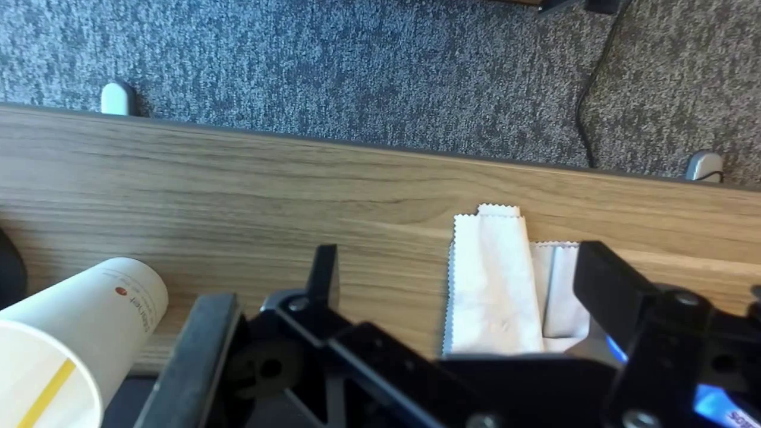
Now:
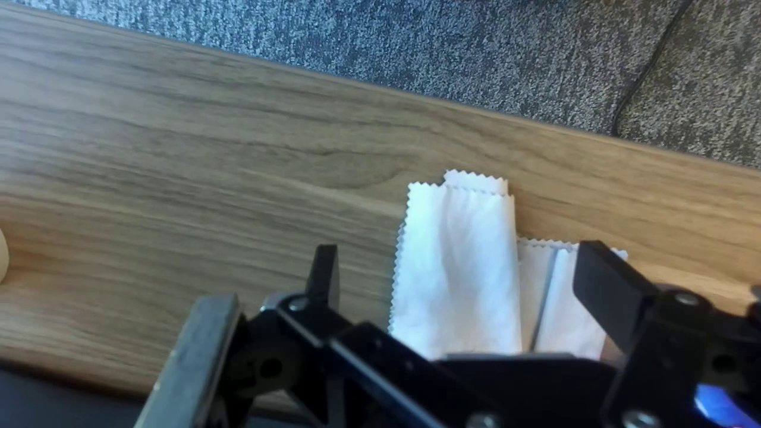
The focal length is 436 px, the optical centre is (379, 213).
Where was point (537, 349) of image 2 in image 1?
[549, 314]
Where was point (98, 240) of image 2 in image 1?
[237, 279]
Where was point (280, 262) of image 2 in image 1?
[370, 278]
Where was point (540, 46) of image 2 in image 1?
[504, 56]
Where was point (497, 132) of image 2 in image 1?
[509, 177]
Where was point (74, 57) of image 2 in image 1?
[216, 156]
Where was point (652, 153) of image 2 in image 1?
[608, 179]
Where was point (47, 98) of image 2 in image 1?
[197, 185]
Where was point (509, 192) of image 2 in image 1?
[521, 214]
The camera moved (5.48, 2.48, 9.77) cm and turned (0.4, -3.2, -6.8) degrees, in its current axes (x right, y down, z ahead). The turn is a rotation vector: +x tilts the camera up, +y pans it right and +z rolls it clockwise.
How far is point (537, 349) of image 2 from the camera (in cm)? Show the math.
Match in image 1: (549, 314)
Lens distortion: small
Corrected for the turn = (549, 314) rotated by (-0.4, 3.2, 6.8) degrees = (564, 341)
Disparity in x = 564 - 537 = 27 px
Pixels from centre = 564 - 379 = 185 px
Depth = (focal length * move right - pixels from centre * move ahead) / disparity = (436 * 5.48 - 185 * 9.77) / 27 = (2389.28 - 1807.45) / 27 = 581.83 / 27 = 21.5 cm
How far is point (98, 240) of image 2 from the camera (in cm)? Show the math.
Match in image 1: (237, 279)
Lens distortion: small
Corrected for the turn = (237, 279) rotated by (-0.4, 3.2, 6.8) degrees = (256, 265)
Disparity in x = 256 - 98 = 158 px
Pixels from centre = 256 - 379 = -123 px
Depth = (focal length * move right - pixels from centre * move ahead) / disparity = (436 * 5.48 - (-123) * 9.77) / 158 = (2389.28 - (-1201.71)) / 158 = 3590.99 / 158 = 22.7 cm
